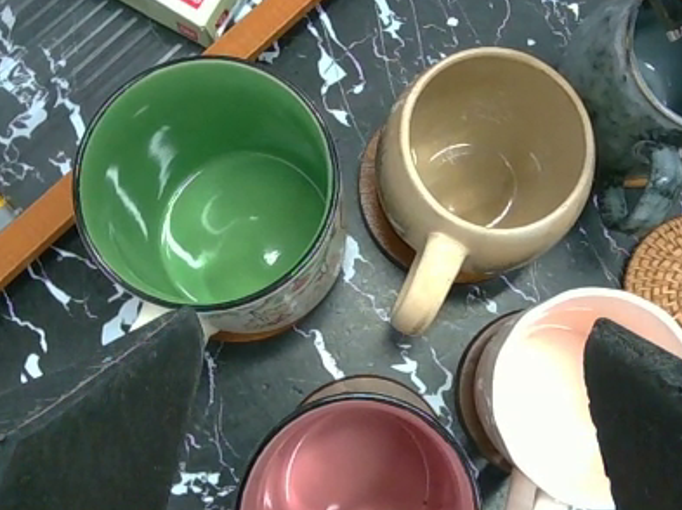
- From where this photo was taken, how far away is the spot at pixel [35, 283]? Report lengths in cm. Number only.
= 38.1
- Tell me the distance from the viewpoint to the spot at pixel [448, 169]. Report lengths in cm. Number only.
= 36.7
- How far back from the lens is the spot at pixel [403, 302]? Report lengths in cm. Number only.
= 29.2
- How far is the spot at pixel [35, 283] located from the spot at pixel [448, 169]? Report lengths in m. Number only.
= 0.232
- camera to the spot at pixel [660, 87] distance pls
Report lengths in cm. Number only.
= 36.5
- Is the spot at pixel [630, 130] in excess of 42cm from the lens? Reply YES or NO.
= NO.
